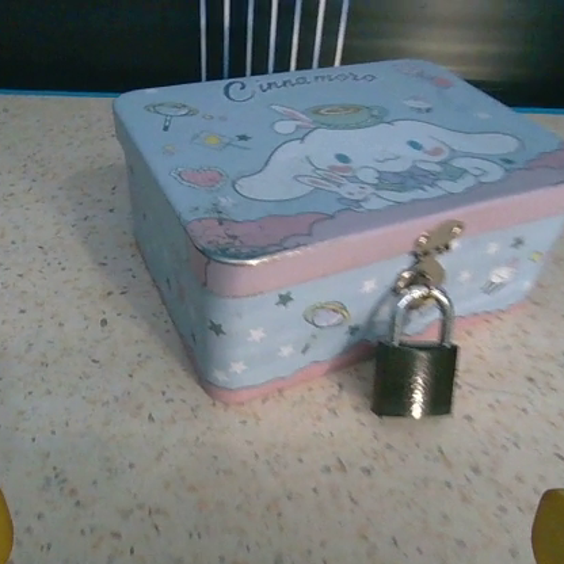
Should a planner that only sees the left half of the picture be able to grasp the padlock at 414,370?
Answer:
no
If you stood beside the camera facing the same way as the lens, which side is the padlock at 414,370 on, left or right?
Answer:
right
